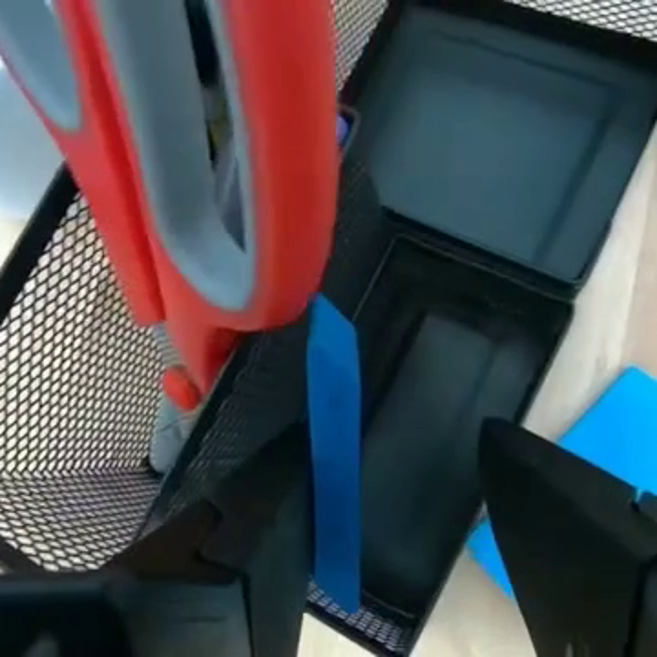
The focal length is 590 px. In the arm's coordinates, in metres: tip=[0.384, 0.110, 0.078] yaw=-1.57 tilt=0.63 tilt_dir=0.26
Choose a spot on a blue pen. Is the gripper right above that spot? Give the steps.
Blue pen: at (336, 511)
Spot straight below the gripper: (421, 459)
Offset right in the picture: about -0.009 m
Offset up in the picture: about -0.012 m
Picture right, in the arm's axes = (cos(yaw), sin(yaw)) = (cos(-1.57), sin(-1.57)) = (0.001, -1.000)
Picture up, in the arm's axes = (-sin(yaw), cos(yaw)) = (1.000, 0.001)
Move = offset right * picture right + offset up * picture up = -0.009 * (0.001, -1.000) + (-0.012) * (1.000, 0.001) = (-0.012, 0.009) m
Target = tip + move = (0.384, 0.110) + (-0.012, 0.009) = (0.372, 0.119) m
Length of the move = sqrt((-0.012)^2 + 0.009^2) = 0.015 m
Lined up (within 0.02 m)? 0.015 < 0.02, so yes
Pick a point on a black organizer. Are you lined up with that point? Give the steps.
Black organizer: at (500, 128)
Spot straight below the gripper: (421, 459)
Offset right in the picture: about 0.031 m
Offset up in the picture: about 0.111 m
Picture right, in the arm's axes = (cos(yaw), sin(yaw)) = (cos(-1.57), sin(-1.57)) = (0.001, -1.000)
Picture up, in the arm's axes = (-sin(yaw), cos(yaw)) = (1.000, 0.001)
Move = offset right * picture right + offset up * picture up = 0.031 * (0.001, -1.000) + 0.111 * (1.000, 0.001) = (0.111, -0.031) m
Target = tip + move = (0.384, 0.110) + (0.111, -0.031) = (0.495, 0.079) m
Length of the move = sqrt(0.111^2 + (-0.031)^2) = 0.115 m
Lined up (within 0.02 m)? 0.115 >= 0.02, so no
